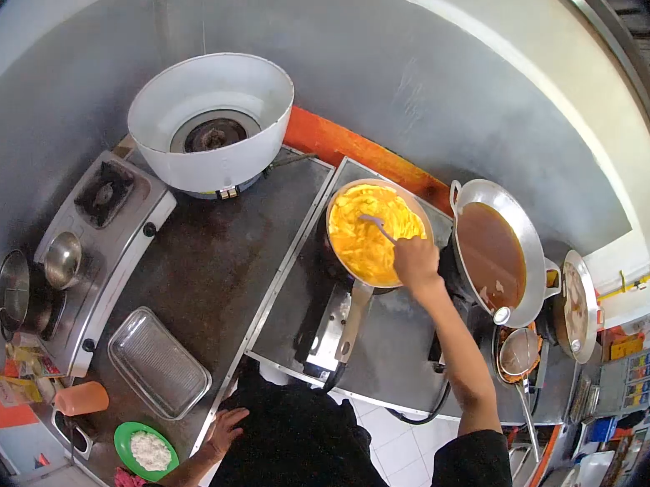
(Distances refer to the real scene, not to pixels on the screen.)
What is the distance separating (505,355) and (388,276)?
56.0 centimetres

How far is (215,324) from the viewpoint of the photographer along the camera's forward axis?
65.6 centimetres

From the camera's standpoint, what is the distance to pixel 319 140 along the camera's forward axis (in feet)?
3.713

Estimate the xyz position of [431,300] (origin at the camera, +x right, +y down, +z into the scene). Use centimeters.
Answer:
(17.5, 9.4, 39.0)

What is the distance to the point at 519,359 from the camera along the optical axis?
2.085 ft

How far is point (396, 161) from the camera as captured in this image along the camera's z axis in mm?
1046

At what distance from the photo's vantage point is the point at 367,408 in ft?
4.447

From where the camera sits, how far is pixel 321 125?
1058mm

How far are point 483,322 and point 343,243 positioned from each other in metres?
0.603

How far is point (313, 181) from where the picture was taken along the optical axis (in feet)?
2.991

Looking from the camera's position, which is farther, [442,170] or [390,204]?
[442,170]

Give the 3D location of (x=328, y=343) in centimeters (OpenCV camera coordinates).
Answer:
(1.0, 26.6, 64.3)

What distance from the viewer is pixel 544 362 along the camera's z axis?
0.768 metres

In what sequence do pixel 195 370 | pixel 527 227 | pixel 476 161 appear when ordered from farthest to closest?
pixel 476 161 > pixel 527 227 > pixel 195 370

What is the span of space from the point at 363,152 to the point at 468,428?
40.86 inches

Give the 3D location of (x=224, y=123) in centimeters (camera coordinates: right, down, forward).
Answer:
(-35.2, -42.0, 77.7)

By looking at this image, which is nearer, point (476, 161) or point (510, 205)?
point (510, 205)

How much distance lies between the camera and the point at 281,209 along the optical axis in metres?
0.837

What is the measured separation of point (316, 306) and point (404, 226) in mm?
342

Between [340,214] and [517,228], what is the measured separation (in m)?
0.707

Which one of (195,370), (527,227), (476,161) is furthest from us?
(476,161)

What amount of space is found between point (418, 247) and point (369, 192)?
29.9cm

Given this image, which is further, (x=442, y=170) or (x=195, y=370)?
(x=442, y=170)
